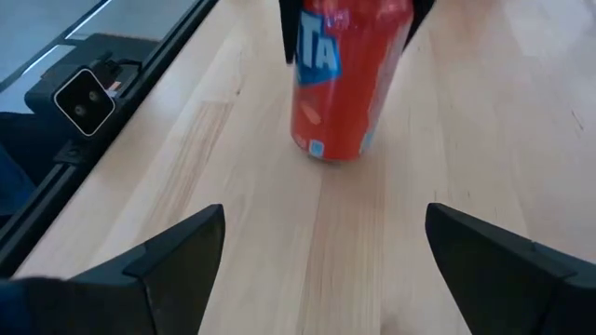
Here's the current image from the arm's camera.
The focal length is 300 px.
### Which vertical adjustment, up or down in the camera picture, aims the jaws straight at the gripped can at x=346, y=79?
Up, toward the gripped can at x=346, y=79.

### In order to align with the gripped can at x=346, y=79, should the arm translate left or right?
That's right.

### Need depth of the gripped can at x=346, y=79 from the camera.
Approximately 17.5 centimetres.

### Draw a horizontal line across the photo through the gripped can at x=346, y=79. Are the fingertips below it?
Yes.

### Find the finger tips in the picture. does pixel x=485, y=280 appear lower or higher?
Pixel x=485, y=280 is lower in the picture.

